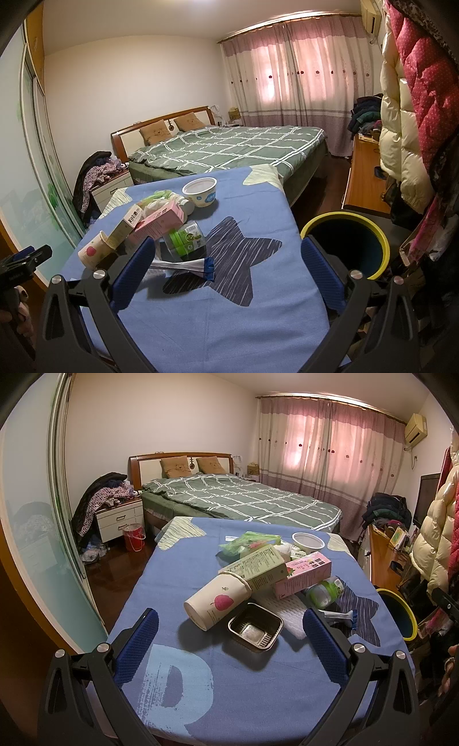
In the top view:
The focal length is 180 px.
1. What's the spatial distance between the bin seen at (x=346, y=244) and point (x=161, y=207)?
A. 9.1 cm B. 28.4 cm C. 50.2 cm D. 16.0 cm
C
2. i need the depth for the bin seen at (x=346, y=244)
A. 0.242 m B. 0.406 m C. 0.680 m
B
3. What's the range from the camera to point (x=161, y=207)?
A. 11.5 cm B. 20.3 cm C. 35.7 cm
C
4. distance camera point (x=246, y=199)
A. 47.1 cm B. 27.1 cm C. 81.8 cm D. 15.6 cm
A
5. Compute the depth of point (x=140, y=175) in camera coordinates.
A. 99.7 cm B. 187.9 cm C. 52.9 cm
B
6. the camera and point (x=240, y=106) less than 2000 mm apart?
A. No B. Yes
A
